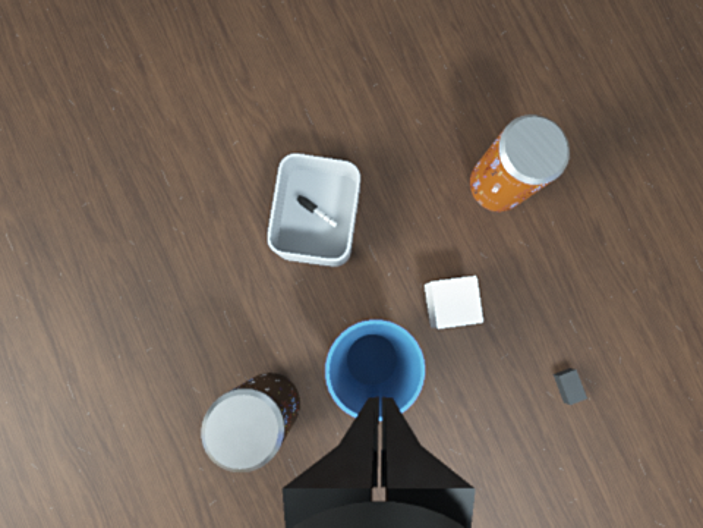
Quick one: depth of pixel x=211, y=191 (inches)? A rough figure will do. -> It's roughly 21 inches from the lens.
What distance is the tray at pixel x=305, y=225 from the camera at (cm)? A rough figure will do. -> 53 centimetres or so.
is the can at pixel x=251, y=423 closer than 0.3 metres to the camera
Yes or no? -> no
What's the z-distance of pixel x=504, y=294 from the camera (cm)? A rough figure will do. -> Roughly 52 centimetres from the viewpoint.
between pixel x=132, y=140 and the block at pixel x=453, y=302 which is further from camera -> Pixel x=132, y=140 sits farther back.
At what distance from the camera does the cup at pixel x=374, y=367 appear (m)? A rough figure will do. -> 0.51 metres from the camera.
